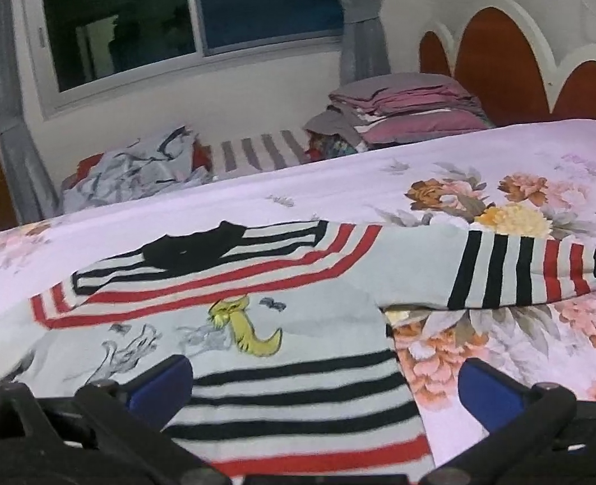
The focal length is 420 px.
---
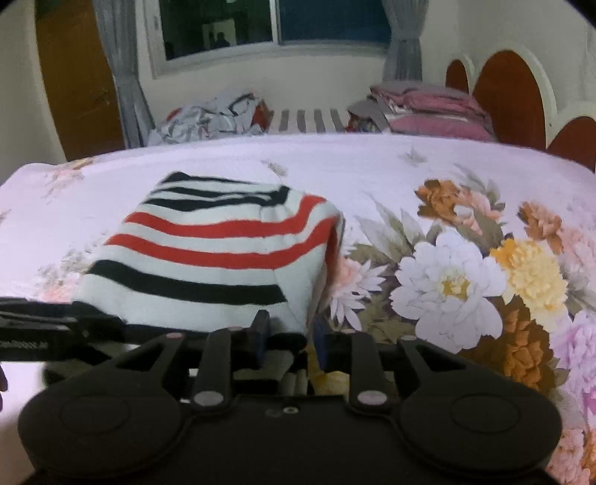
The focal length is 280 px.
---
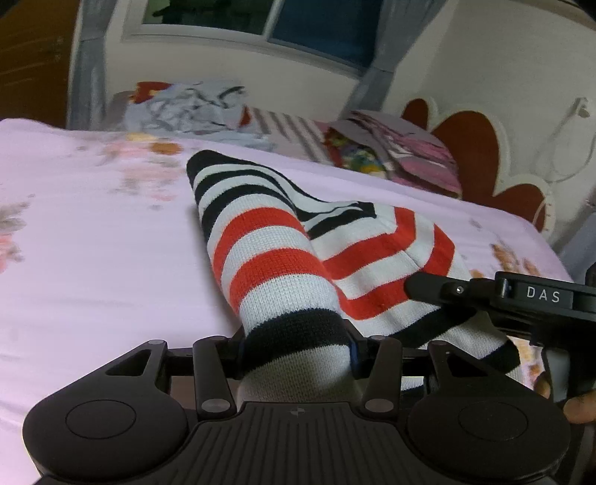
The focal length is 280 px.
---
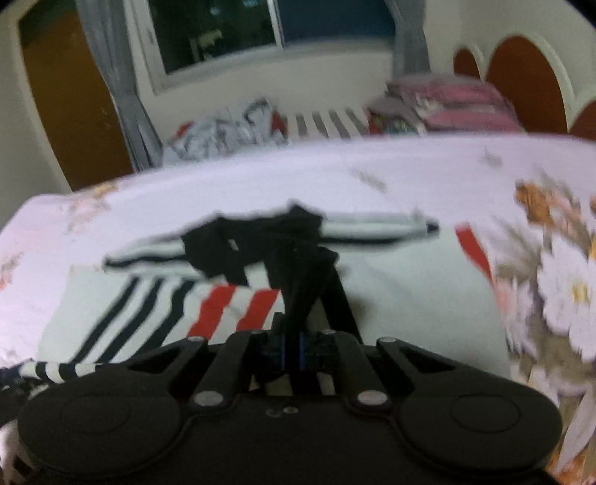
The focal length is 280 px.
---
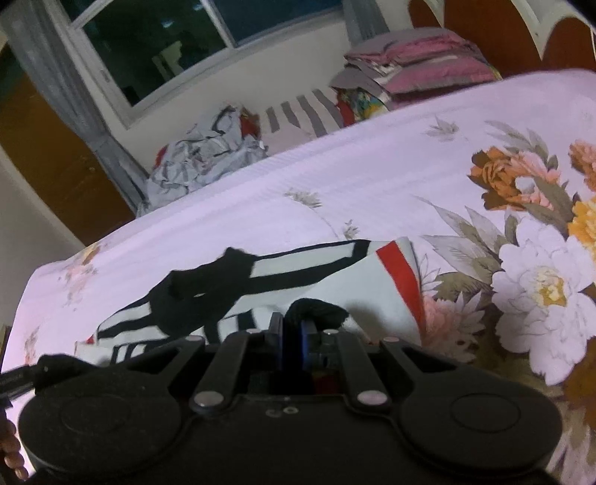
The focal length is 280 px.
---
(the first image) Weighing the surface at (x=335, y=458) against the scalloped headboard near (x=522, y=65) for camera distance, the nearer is the surface at (x=335, y=458).
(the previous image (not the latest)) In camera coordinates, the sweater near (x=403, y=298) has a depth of twenty centimetres.
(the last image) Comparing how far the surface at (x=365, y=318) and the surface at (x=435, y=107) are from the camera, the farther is the surface at (x=435, y=107).
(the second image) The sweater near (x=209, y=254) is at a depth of twenty-two centimetres.
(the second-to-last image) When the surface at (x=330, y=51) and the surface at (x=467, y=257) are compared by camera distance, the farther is the surface at (x=330, y=51).
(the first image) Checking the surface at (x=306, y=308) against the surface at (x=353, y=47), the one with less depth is the surface at (x=306, y=308).
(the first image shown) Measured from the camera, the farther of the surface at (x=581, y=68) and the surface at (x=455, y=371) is the surface at (x=581, y=68).
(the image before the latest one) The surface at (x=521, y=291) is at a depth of nineteen centimetres.
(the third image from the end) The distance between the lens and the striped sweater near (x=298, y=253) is fifteen centimetres.
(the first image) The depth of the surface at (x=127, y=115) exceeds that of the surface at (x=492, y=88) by forty-seven centimetres.
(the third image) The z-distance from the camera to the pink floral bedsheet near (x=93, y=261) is twenty-three centimetres.
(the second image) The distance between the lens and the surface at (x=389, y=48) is one hundred thirty-one centimetres.
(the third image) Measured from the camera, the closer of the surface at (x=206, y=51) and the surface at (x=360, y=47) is the surface at (x=206, y=51).
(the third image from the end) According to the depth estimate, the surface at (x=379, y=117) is one hundred twenty-three centimetres from the camera.
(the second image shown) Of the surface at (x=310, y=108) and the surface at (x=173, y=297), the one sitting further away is the surface at (x=310, y=108).
